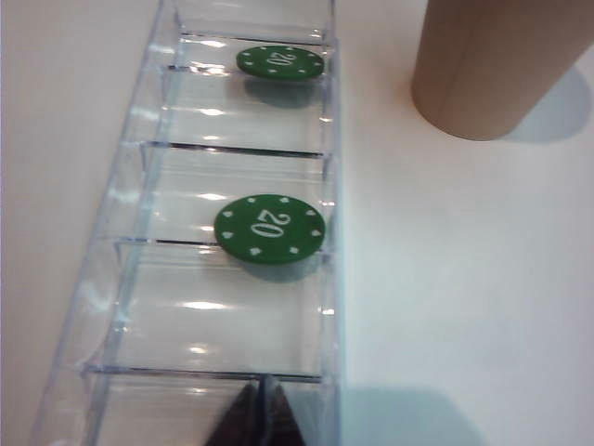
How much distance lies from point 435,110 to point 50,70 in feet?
0.570

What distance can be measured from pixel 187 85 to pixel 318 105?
61mm

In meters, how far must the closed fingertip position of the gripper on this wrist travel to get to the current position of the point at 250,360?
0.042

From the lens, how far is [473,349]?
14.3 cm

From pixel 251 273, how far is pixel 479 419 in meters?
0.087

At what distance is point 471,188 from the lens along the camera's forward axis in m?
0.176

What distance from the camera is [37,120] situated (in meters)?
0.178

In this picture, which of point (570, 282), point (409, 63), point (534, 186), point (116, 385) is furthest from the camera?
point (409, 63)

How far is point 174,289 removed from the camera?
0.481 ft

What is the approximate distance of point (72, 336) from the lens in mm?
137

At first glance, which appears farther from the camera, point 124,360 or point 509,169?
point 509,169

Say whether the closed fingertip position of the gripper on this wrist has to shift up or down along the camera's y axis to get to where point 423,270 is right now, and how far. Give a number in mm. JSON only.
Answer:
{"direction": "up", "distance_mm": 19}

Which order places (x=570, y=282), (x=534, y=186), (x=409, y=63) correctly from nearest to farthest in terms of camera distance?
(x=570, y=282), (x=534, y=186), (x=409, y=63)

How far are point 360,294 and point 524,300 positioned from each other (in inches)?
2.35

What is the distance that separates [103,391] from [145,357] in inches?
0.59

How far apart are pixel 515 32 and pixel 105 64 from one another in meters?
0.171

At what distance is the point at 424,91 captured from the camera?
0.607ft

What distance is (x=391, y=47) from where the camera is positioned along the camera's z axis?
0.214m

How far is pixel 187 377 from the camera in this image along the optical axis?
0.437 feet

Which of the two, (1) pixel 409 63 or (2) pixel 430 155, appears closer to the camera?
(2) pixel 430 155

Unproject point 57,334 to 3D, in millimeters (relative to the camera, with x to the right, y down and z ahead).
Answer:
(-79, 37, 137)

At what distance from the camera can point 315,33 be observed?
216 mm

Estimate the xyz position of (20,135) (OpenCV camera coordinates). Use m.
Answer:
(-0.116, -0.036, 0.174)

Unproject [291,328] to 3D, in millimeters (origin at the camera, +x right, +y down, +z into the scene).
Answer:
(-4, 36, 143)

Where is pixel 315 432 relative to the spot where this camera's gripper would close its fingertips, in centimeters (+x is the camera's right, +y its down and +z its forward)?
(1.3, 2.7, 3.2)

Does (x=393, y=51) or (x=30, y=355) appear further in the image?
(x=393, y=51)

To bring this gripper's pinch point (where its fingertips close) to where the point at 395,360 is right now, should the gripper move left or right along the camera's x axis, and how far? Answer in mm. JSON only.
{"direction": "right", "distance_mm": 40}
